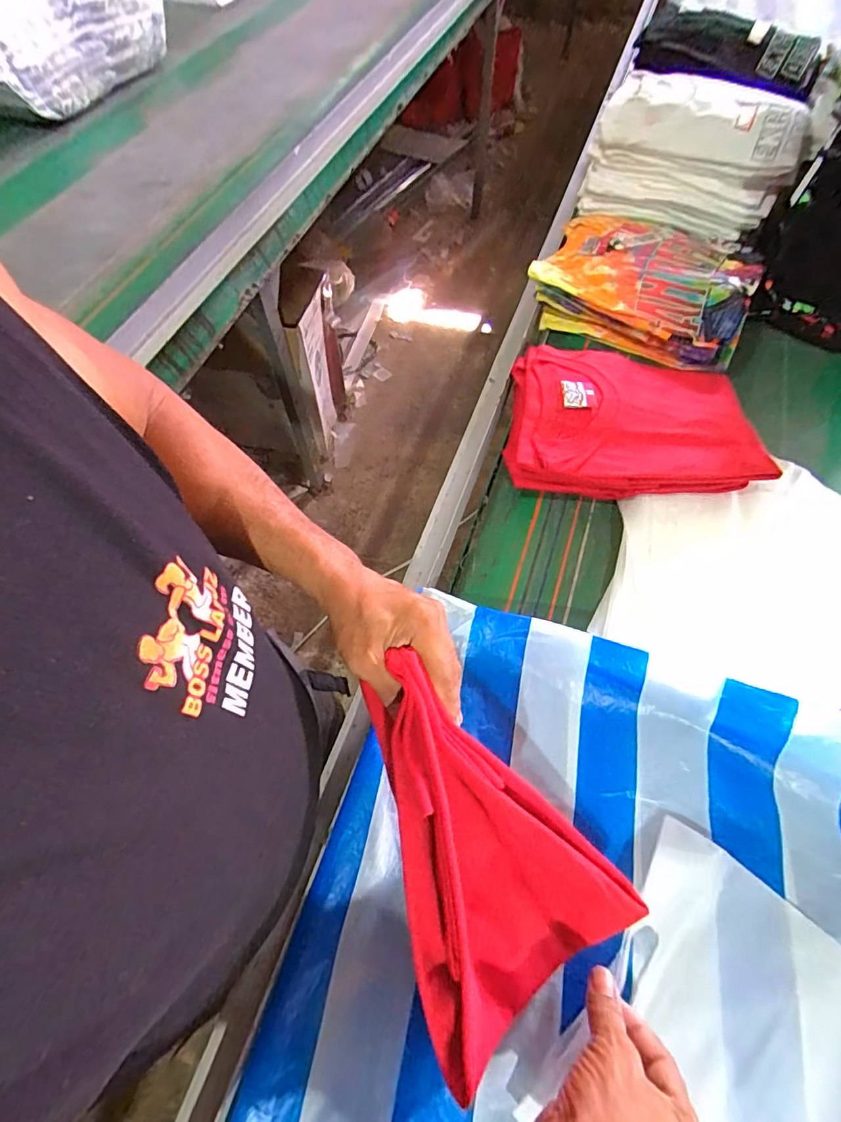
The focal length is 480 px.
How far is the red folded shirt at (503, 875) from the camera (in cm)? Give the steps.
Edge pixels: (387, 650), (642, 919)
Physical size ≈ 27.2 cm
Size in pixels = √((642 − 387)² + (919 − 650)²) = 371 px
Distance = focal length × physical size / size in pixels = 480 × 27.2 / 371 = 35.2 cm
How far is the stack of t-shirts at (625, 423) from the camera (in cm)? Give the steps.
Edge pixels: (507, 439), (780, 469)
Physical size ≈ 35.5 cm
Size in pixels = √((780 − 507)² + (469 − 439)²) = 275 px
Distance = focal length × physical size / size in pixels = 480 × 35.5 / 275 = 62.0 cm
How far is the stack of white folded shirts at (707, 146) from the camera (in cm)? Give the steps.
Edge pixels: (592, 139), (794, 177)
Physical size ≈ 34.5 cm
Size in pixels = √((794 − 592)² + (177 − 139)²) = 206 px
Distance = focal length × physical size / size in pixels = 480 × 34.5 / 206 = 80.4 cm
